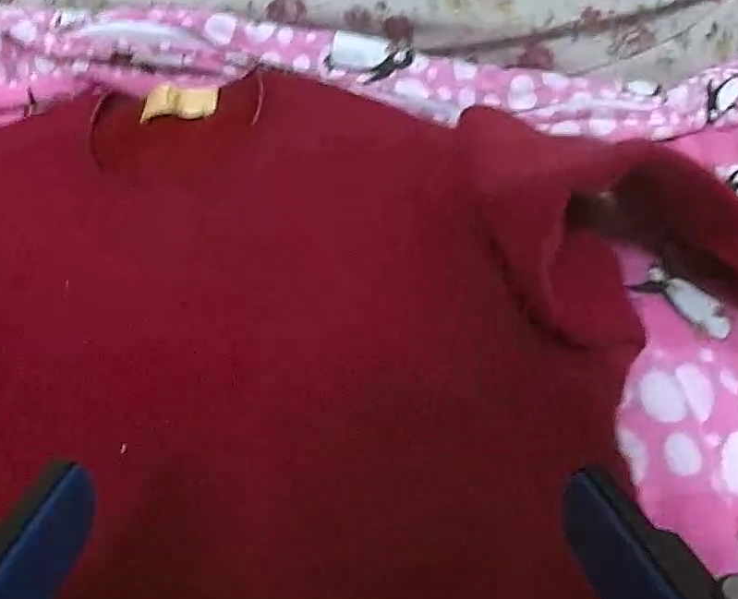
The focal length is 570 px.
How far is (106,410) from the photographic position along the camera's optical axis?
0.510 feet

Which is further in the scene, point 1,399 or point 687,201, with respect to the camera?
point 687,201

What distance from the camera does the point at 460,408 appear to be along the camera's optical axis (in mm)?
163

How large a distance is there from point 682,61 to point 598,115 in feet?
0.291

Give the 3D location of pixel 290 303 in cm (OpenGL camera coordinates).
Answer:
(-2.7, -0.1, -19.4)

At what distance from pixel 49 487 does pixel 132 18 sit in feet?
0.992

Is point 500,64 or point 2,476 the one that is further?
point 500,64

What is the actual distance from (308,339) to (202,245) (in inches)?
2.66

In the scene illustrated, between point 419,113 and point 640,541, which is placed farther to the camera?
point 419,113

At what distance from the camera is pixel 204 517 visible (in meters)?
0.135

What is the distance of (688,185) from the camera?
0.547 ft

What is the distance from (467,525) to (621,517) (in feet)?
0.189

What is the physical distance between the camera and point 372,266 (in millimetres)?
211

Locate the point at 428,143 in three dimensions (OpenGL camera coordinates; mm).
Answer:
(31, 81, -285)

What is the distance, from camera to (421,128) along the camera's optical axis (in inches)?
11.78

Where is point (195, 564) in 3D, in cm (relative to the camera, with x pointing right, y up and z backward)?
(-4.2, -6.7, -12.6)

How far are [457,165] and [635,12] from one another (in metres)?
0.187

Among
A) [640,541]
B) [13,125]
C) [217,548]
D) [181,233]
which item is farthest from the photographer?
[13,125]

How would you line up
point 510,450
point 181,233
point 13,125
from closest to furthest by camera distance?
point 510,450, point 181,233, point 13,125

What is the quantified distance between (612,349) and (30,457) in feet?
0.610

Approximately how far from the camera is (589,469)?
9.9 cm

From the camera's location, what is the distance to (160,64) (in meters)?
0.304

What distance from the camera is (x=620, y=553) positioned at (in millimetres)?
83
